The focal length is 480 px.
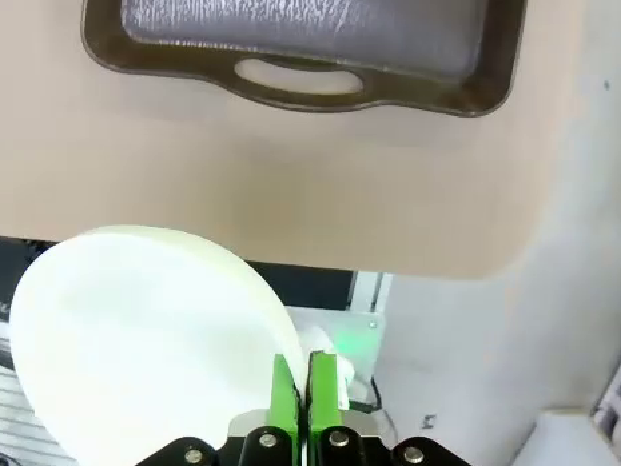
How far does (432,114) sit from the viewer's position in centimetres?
33.4

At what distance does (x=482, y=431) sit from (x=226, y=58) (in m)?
1.80

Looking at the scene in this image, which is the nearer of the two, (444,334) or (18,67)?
(18,67)

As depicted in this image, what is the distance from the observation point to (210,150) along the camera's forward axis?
1.081 feet

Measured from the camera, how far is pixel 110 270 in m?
0.14

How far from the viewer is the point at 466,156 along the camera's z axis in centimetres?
34.9

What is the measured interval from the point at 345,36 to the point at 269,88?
0.220 ft

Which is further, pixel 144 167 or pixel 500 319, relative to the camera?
pixel 500 319

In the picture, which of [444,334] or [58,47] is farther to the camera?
[444,334]

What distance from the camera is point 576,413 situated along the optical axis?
172.2 centimetres

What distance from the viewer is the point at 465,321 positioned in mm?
1497

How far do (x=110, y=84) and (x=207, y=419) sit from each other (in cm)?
23.9

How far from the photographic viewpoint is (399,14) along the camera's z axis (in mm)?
304

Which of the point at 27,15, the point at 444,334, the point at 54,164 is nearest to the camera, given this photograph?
the point at 27,15

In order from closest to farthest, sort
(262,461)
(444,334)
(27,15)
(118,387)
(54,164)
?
1. (262,461)
2. (118,387)
3. (27,15)
4. (54,164)
5. (444,334)

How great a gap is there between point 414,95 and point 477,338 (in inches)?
54.57

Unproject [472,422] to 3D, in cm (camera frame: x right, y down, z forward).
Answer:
(61.6, 71.0, 166.9)

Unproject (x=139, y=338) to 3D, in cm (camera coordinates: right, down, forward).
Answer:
(-5.9, 3.6, 15.9)

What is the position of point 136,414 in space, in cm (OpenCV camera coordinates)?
(-6.5, 6.8, 16.6)

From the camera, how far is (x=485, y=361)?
1567 millimetres

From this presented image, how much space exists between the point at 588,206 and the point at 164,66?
4.892ft

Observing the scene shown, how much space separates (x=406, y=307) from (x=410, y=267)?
1120 mm

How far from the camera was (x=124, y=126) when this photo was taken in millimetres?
316
